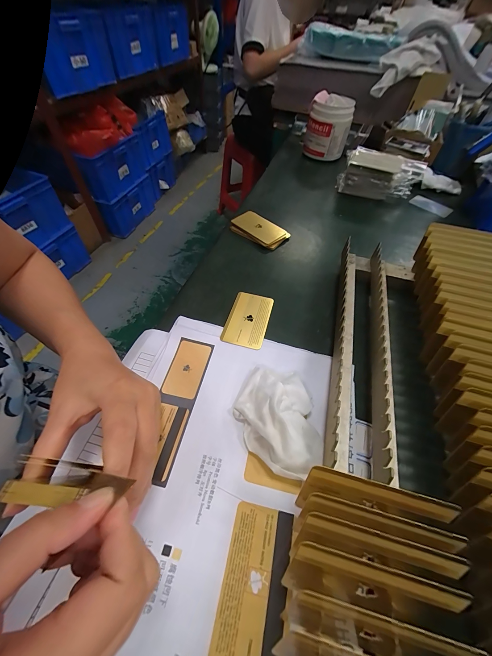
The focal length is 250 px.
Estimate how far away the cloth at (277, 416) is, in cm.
23.3
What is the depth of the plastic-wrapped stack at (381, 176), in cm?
51.2
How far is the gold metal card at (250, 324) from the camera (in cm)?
31.6
